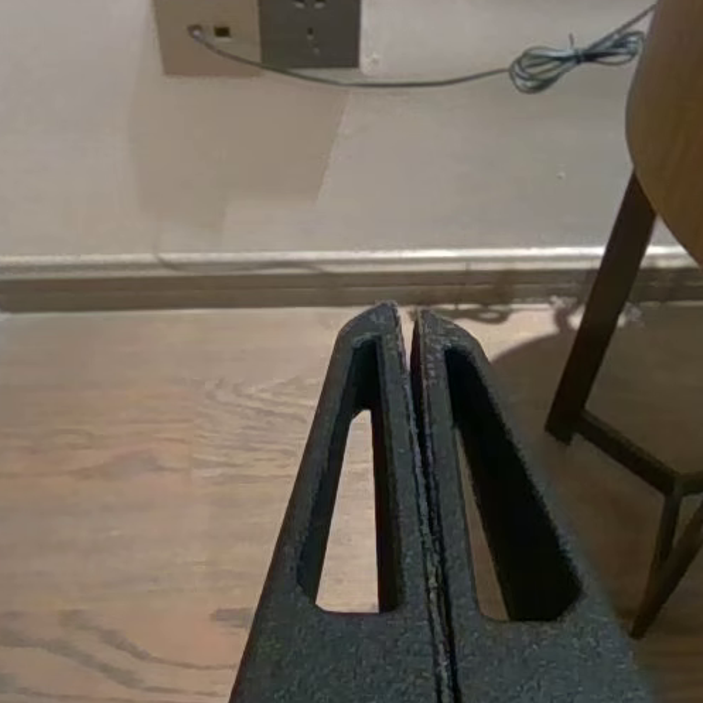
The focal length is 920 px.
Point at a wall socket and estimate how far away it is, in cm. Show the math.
Position in the image: (282, 17)
Endpoints: (156, 24), (359, 24)
Size in pixels = 359 − 156 = 203 px
Physical size ≈ 17.1 cm
Distance = focal length × physical size ÷ size in pixels = 920 × 17.1 ÷ 203 = 77.5 cm
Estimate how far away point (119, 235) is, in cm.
98.4
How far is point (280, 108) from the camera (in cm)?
84.9
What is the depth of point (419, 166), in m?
0.913
